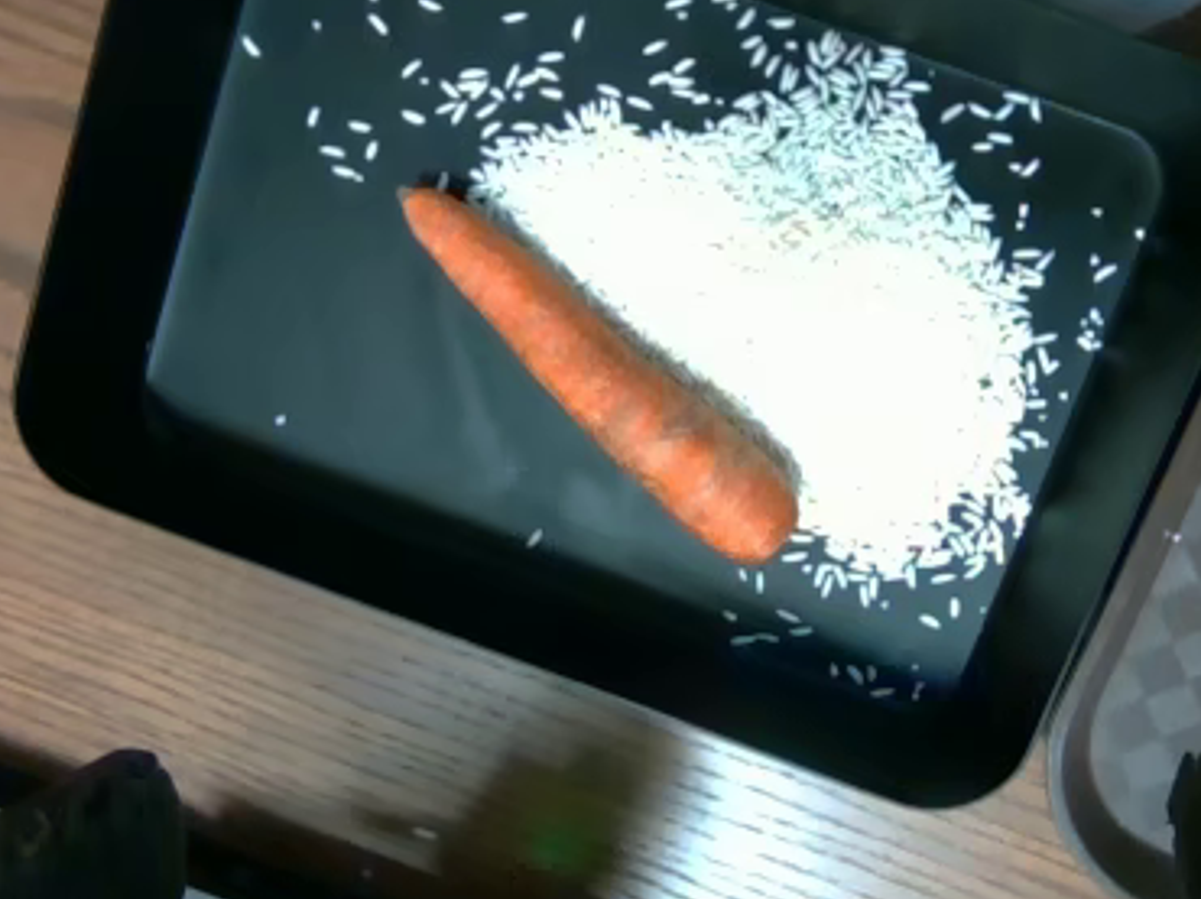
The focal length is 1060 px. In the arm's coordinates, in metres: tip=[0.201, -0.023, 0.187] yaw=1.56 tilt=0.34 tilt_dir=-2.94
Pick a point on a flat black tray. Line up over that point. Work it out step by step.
Flat black tray: pixel (209, 332)
Spot straight below the gripper: (716, 479)
Gap right in the picture ≈ -0.145 m
Gap up in the picture ≈ 0.034 m
Picture right, in the arm's axes = (cos(yaw), sin(yaw)) = (cos(1.56), sin(1.56)) = (0.011, 1.000)
Picture up, in the arm's axes = (-sin(yaw), cos(yaw)) = (-1.000, 0.011)
Move = gap right × picture right + gap up × picture up = -0.145 × (0.011, 1.000) + 0.034 × (-1.000, 0.011) = (-0.036, -0.145) m
New position = tip + move = (0.201, -0.023) + (-0.036, -0.145) = (0.165, -0.168) m
Distance to move = √((-0.036)² + (-0.145)²) = 0.149 m
Lined up to begin with (within 0.02 m)? 0.149 ≥ 0.02, so no
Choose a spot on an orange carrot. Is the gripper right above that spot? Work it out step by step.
Orange carrot: pixel (608, 378)
Spot straight below the gripper: (716, 479)
Gap right in the picture ≈ -0.028 m
Gap up in the picture ≈ 0.026 m
Picture right, in the arm's axes = (cos(yaw), sin(yaw)) = (cos(1.56), sin(1.56)) = (0.011, 1.000)
Picture up, in the arm's axes = (-sin(yaw), cos(yaw)) = (-1.000, 0.011)
Move = gap right × picture right + gap up × picture up = -0.028 × (0.011, 1.000) + 0.026 × (-1.000, 0.011) = (-0.026, -0.028) m
New position = tip + move = (0.201, -0.023) + (-0.026, -0.028) = (0.175, -0.051) m
Distance to move = √((-0.026)² + (-0.028)²) = 0.038 m
Lined up (within 0.02 m)? 0.038 ≥ 0.02, so no
